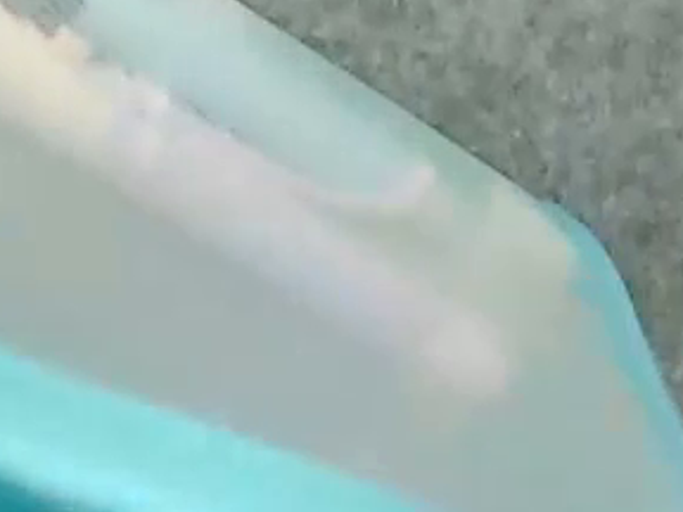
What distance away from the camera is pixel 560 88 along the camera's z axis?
20.6cm

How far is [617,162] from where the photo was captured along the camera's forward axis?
213 millimetres

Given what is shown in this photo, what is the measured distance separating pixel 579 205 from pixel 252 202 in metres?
0.078

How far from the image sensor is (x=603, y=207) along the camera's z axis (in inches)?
8.44

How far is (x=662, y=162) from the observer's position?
217 mm

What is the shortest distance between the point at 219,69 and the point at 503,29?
2.30 inches

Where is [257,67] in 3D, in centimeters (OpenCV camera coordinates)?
(-1.4, -3.0, 17.6)

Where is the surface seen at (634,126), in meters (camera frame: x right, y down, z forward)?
(0.057, -0.025, 0.213)

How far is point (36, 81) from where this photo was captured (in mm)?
153

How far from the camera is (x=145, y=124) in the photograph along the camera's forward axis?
0.160 m

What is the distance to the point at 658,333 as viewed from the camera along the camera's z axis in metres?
0.225

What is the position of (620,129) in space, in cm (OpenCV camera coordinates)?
(5.4, -2.4, 21.2)

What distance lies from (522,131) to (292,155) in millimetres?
54

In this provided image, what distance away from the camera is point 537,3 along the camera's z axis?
201mm

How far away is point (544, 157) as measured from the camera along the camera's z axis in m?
0.208
